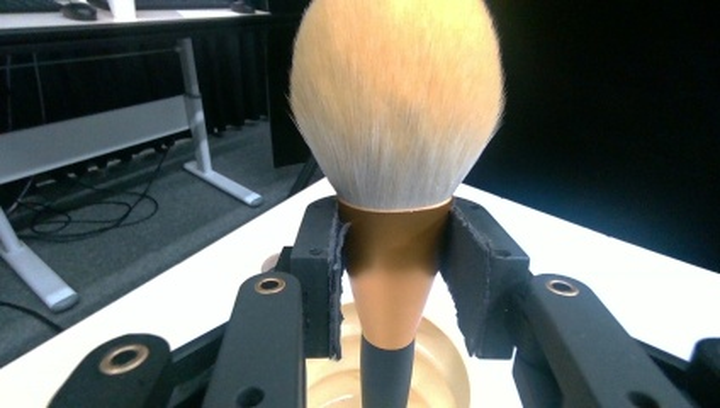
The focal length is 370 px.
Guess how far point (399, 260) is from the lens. It's 9.4 centimeters away.
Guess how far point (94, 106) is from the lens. It's 147.7 centimeters away.
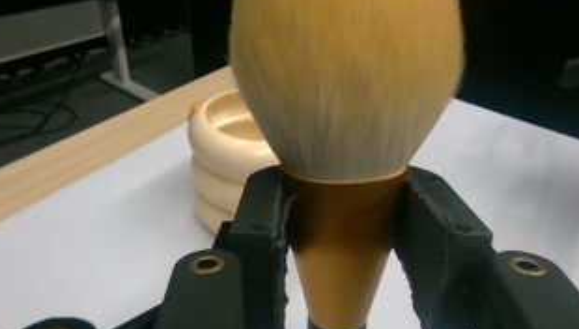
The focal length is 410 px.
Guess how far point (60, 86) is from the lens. It's 191.1 centimeters away.
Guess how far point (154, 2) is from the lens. It's 237.2 centimeters away.
